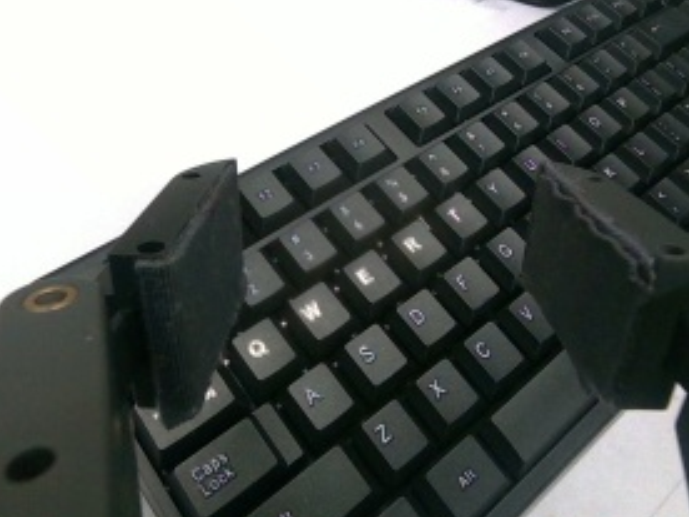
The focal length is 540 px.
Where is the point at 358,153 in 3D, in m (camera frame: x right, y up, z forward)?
(0.005, 0.035, 0.180)

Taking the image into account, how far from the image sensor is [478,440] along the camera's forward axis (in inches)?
5.58

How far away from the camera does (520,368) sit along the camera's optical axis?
15.3 centimetres

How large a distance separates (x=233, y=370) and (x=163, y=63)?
13.6 centimetres

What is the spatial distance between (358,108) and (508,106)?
5.8cm

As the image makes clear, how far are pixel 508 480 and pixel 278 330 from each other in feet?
0.233

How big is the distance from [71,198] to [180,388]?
0.124 meters

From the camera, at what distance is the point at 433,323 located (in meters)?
0.154

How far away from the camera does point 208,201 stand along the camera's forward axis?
3.72 inches

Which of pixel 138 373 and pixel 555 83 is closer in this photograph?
pixel 138 373

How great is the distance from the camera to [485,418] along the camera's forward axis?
14.6cm

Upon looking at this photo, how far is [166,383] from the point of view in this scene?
0.269 feet

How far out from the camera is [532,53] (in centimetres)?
21.4

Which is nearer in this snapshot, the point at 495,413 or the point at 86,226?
the point at 495,413

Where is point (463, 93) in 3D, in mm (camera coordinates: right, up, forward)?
(44, 61, 197)

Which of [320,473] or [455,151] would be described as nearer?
[320,473]

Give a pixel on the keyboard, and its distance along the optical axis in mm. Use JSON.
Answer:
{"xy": [517, 166], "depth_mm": 186}

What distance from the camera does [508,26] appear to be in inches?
10.20
